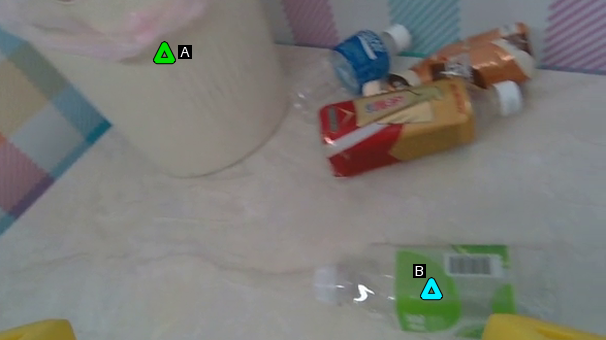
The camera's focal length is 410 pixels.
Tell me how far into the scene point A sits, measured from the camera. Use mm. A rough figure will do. About 370 millimeters
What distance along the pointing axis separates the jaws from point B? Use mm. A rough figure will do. About 145 millimeters
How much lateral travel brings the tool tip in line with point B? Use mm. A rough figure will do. Right: 105 millimeters
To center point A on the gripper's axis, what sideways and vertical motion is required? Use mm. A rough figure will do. Left: 101 millimeters and up: 19 millimeters
